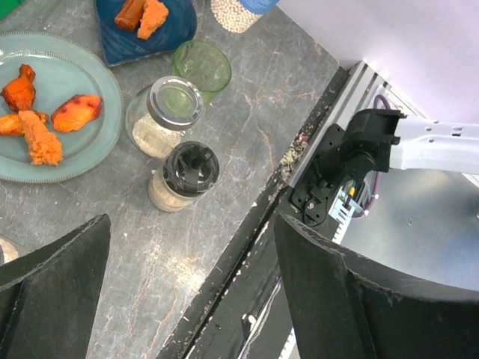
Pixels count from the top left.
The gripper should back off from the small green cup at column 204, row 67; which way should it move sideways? left
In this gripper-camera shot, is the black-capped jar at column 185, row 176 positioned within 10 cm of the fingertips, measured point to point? No
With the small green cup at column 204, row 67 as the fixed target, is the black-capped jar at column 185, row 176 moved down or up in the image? up
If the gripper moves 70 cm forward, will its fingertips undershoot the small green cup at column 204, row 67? No
